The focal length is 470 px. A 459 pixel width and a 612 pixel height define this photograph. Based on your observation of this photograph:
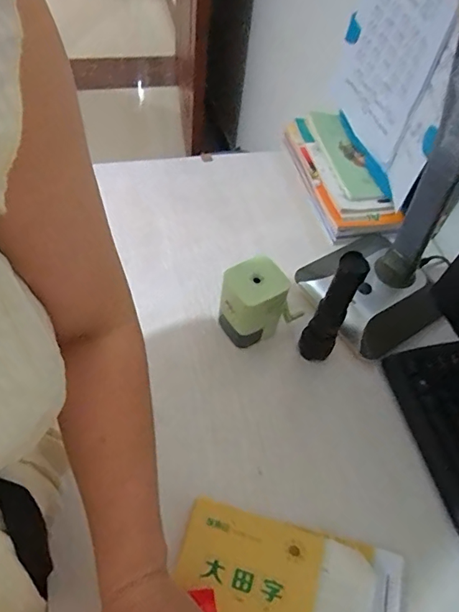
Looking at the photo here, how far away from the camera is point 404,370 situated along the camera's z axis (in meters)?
0.59

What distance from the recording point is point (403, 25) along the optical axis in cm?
60.6

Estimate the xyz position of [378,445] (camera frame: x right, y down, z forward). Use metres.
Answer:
(0.176, 0.164, 0.555)

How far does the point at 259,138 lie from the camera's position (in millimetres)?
1441

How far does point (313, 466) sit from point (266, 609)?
15.7 cm

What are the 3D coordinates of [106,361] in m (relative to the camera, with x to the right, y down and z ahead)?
(-0.088, 0.040, 0.337)

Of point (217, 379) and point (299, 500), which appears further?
point (217, 379)

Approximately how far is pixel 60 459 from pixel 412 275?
0.48 meters

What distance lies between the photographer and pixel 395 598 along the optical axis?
448mm

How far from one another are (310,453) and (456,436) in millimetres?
170

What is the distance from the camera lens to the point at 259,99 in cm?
137.6

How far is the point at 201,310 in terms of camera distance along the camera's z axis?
62.9 cm

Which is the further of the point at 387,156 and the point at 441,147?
the point at 387,156

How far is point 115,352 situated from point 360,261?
27.2 cm

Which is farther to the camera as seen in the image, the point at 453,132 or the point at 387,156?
the point at 387,156

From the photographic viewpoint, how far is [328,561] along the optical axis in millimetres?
453

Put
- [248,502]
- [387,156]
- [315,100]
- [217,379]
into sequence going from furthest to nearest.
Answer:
[315,100] > [387,156] > [217,379] > [248,502]

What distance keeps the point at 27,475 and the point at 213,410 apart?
0.23 meters

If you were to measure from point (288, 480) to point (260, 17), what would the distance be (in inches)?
48.20

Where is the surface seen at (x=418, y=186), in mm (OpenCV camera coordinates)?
(215, -136, 535)

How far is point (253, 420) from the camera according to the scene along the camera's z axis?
55.7 centimetres

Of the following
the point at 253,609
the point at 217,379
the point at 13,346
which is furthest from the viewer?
the point at 217,379

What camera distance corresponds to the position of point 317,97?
97.1 cm
